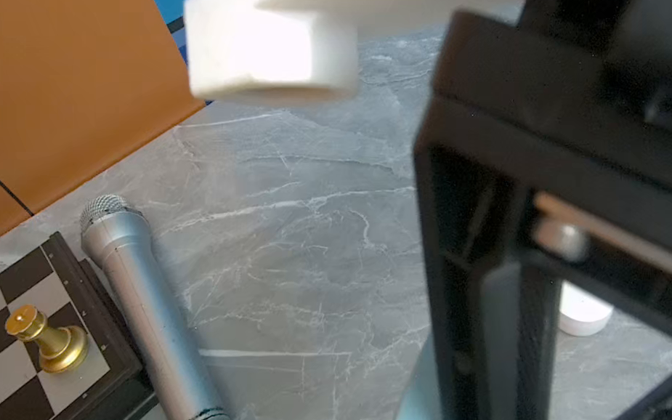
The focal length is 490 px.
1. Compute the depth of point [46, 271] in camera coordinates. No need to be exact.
Estimated at 39 cm.
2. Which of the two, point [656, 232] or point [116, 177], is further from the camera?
The farther one is point [116, 177].
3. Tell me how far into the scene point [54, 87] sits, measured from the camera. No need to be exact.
It's 48 cm away.
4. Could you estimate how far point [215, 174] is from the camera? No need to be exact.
Point [215, 174] sits about 47 cm away.
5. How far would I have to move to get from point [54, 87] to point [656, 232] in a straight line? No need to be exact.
53 cm or so.
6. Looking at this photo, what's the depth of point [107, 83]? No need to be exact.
Approximately 50 cm.
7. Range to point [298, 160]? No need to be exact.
Its depth is about 46 cm.
